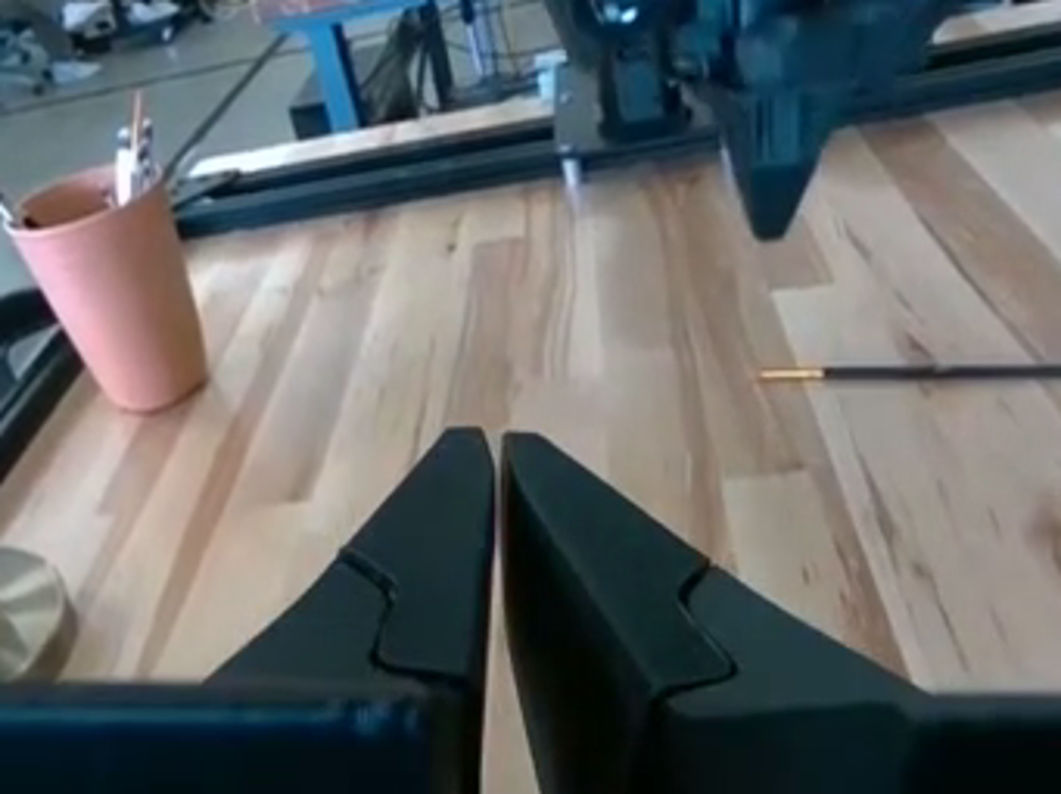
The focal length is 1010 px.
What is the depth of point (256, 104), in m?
4.13
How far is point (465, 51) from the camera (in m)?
2.86
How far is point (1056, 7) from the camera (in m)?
0.73
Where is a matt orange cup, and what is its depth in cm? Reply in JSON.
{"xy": [104, 250], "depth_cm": 51.1}
